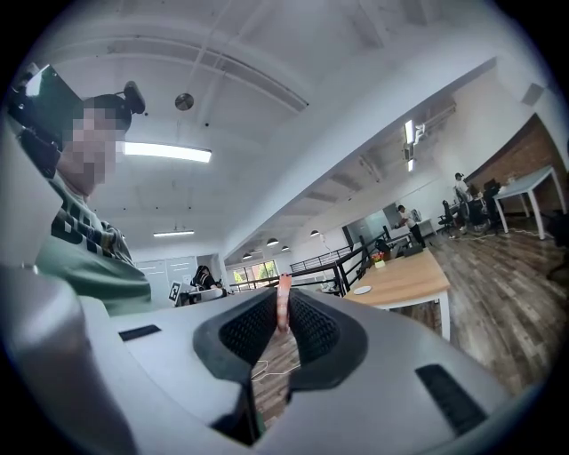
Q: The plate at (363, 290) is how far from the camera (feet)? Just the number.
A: 3.2
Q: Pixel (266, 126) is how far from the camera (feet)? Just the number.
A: 7.4
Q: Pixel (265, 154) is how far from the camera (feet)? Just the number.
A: 9.2
